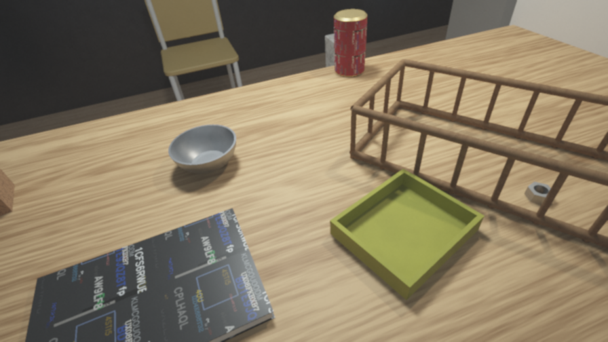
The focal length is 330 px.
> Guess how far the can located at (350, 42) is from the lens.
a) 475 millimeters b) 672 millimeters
b
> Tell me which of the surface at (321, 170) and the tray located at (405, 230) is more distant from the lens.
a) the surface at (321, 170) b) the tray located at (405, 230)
a
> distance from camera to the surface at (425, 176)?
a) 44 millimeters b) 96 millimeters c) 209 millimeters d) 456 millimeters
d
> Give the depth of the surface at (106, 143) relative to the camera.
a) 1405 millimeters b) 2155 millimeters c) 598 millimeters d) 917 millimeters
c
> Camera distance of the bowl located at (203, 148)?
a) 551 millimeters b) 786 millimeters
a
